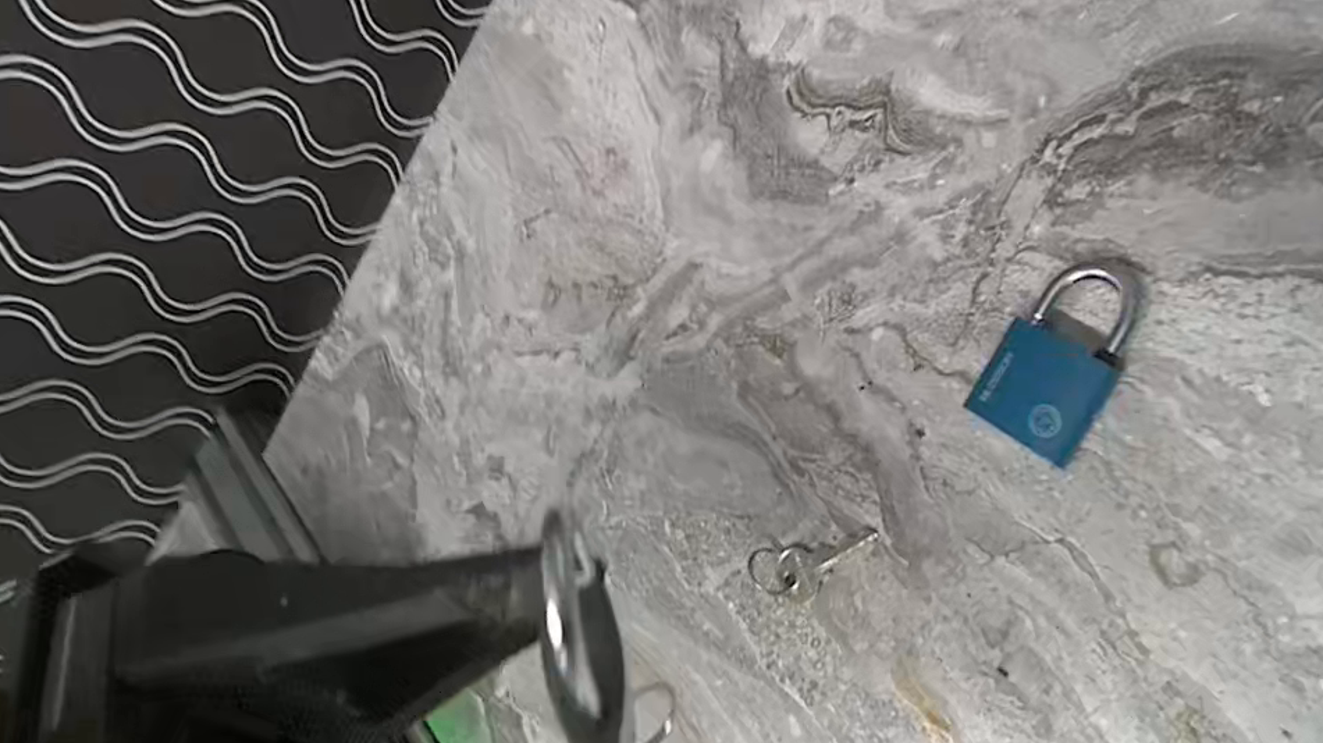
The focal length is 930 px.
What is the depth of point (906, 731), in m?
0.314
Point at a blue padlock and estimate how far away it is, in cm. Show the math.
Position in the image: (1042, 391)
Opposite edges: (1014, 437), (1115, 267)
Span in the image = √((1115 - 1014)² + (437 - 267)²) = 198 px
Physical span ≈ 6.2 cm
Depth = focal length · physical span / span in the image = 930 · 6.2 / 198 = 29.1 cm
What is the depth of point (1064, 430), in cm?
29.5
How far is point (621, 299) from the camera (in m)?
0.445
